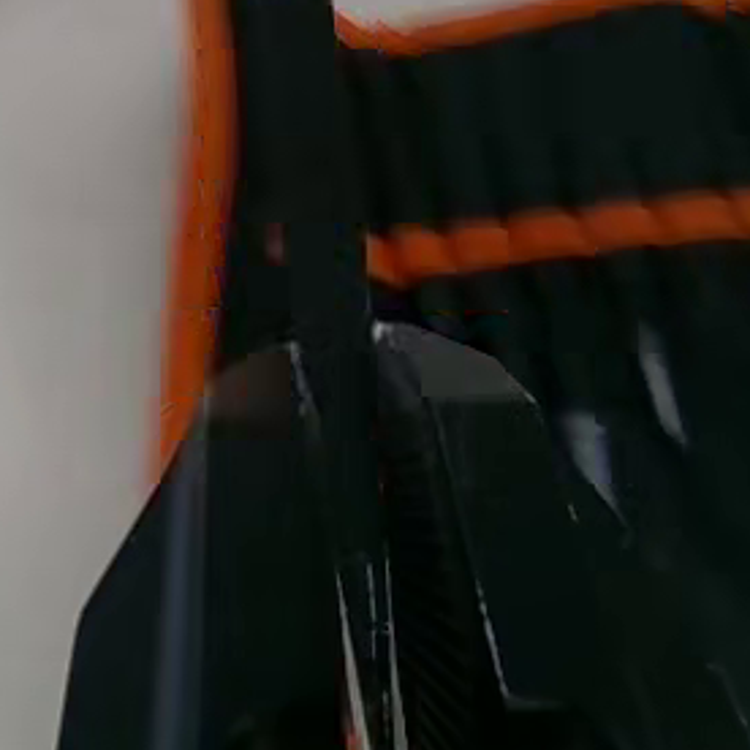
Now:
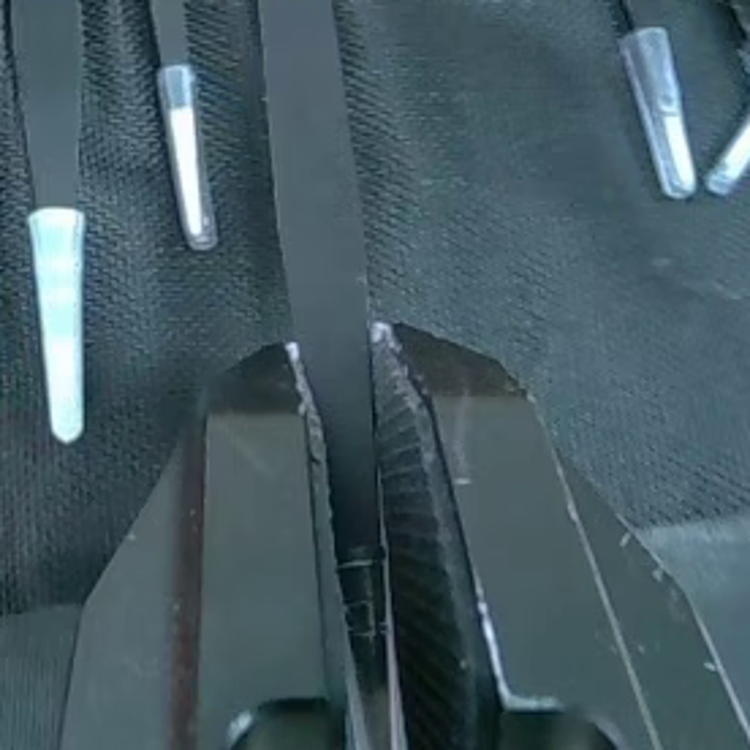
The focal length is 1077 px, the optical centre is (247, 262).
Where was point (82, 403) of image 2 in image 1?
hidden
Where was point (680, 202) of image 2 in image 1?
out of view
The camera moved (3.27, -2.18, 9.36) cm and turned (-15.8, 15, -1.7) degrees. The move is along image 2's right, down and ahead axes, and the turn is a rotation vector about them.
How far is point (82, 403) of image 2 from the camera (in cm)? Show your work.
Match in image 1: hidden, so can't triangulate
Estimated depth ≈ 12.2 cm
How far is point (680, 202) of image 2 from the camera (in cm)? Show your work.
Match in image 1: out of view, so can't triangulate
Estimated depth ≈ 14.1 cm
